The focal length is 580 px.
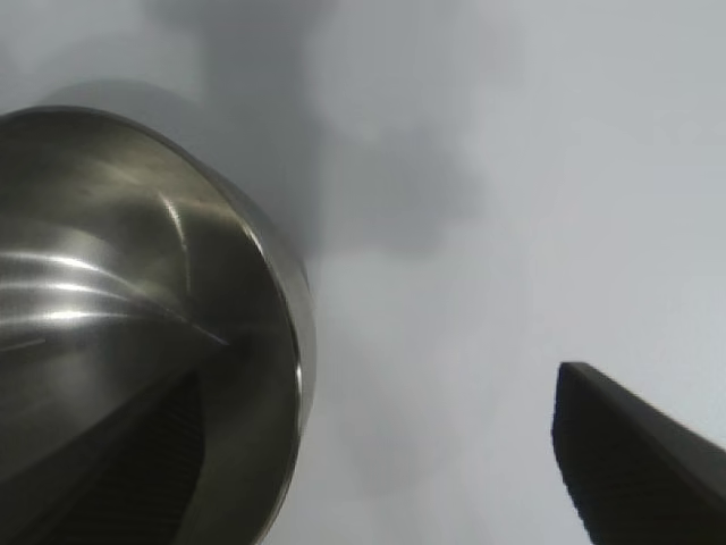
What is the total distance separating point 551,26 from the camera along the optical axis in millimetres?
288

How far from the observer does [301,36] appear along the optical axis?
0.316 metres

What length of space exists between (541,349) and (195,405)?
21.1 centimetres

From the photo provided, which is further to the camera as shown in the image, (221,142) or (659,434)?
(221,142)

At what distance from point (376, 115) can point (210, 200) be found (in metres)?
0.098

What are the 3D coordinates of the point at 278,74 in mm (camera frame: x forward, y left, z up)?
(319, 48, 101)

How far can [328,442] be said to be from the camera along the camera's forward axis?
0.314 meters

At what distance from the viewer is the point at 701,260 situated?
27.4cm

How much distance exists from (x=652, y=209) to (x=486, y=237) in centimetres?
7.8

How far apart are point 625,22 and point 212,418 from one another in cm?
28.7

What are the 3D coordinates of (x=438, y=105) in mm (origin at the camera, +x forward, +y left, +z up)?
(300, -37, 80)

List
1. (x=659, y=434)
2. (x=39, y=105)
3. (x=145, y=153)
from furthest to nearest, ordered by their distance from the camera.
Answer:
(x=39, y=105), (x=145, y=153), (x=659, y=434)

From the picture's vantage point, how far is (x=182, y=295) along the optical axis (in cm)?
32.3

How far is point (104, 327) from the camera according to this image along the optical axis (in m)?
0.325

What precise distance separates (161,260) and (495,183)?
184 millimetres

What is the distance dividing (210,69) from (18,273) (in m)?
0.147

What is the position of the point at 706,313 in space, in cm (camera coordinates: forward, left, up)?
(27.4, -15.8, -2.5)

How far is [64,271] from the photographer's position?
1.029 ft

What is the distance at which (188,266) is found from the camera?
321 millimetres

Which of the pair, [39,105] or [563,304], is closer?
[563,304]

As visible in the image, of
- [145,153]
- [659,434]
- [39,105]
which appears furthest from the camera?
[39,105]

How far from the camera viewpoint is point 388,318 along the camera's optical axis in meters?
0.307

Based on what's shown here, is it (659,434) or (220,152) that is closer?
(659,434)
